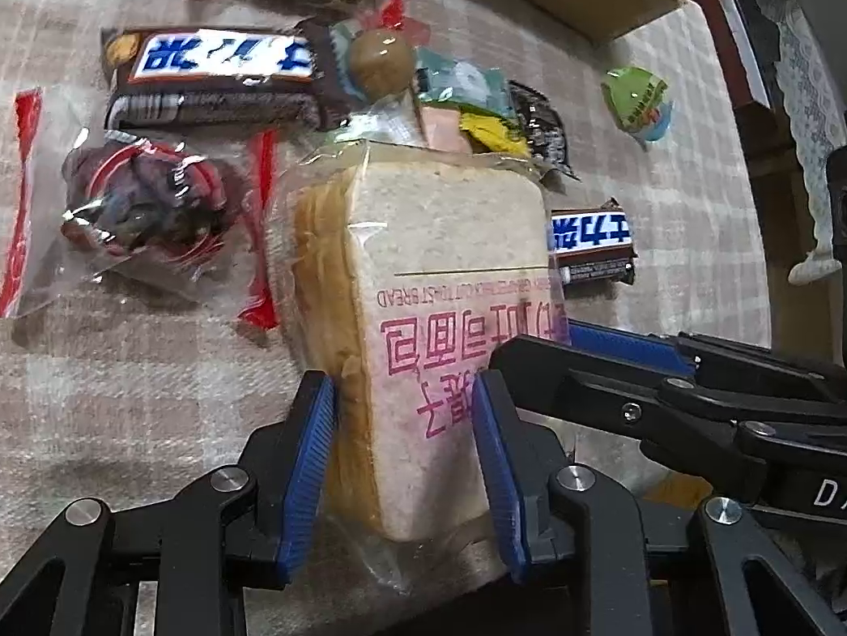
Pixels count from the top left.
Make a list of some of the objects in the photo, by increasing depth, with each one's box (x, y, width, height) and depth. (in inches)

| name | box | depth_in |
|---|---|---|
| brown candy bar | [102, 20, 246, 110] | 4.8 |
| round brown candy | [347, 28, 68, 73] | 6.7 |
| green snack bag | [415, 47, 100, 74] | 7.7 |
| yellow candy wrapper | [459, 110, 71, 47] | 8.0 |
| brown candy bar | [551, 200, 85, 85] | 8.0 |
| black candy wrapper | [509, 80, 68, 99] | 8.6 |
| green snack bag | [602, 66, 71, 76] | 10.5 |

